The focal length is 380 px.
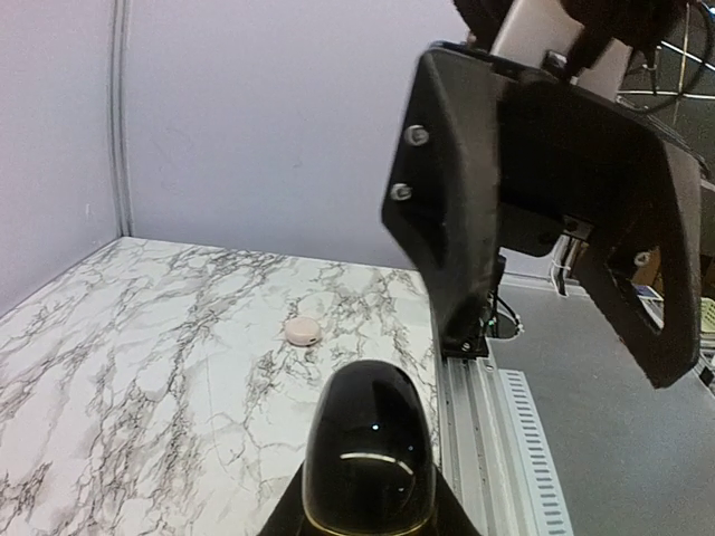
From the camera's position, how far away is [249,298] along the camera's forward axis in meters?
0.586

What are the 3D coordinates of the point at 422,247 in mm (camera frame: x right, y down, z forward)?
(17, -8, 107)

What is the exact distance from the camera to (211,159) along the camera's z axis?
732mm

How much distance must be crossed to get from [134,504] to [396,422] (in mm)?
324

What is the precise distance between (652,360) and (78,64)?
3.038 ft

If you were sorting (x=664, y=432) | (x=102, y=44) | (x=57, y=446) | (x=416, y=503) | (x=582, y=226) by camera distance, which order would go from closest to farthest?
(x=416, y=503), (x=582, y=226), (x=57, y=446), (x=664, y=432), (x=102, y=44)

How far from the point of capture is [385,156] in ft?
2.293

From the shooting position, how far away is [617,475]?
0.316m

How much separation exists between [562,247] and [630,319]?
2.350 feet

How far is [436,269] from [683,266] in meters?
0.068

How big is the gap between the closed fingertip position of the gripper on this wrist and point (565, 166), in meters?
0.117

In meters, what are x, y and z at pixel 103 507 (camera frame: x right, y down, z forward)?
(-0.233, 0.206, 0.236)

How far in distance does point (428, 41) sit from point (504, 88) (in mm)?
617

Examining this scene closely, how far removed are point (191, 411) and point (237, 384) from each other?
0.066 metres

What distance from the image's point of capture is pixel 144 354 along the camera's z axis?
43.0cm

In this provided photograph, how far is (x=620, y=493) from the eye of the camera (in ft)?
0.963

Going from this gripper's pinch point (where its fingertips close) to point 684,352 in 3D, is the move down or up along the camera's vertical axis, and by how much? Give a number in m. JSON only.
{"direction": "up", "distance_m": 0.034}

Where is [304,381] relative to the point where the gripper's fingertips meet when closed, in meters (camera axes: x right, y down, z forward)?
(-0.072, 0.071, 0.337)

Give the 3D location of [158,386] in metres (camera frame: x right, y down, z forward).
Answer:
(-0.243, 0.131, 0.386)

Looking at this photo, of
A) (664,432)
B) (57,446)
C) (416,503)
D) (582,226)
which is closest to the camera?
(416,503)

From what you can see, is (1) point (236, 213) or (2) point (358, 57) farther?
(1) point (236, 213)

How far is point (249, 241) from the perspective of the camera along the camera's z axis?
803mm

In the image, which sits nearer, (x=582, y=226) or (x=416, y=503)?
(x=416, y=503)

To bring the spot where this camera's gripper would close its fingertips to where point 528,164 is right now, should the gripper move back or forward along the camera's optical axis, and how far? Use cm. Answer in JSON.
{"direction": "forward", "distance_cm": 2.7}

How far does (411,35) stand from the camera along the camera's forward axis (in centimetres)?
59.1

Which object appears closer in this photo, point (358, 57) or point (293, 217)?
point (358, 57)

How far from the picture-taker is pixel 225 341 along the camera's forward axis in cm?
48.0
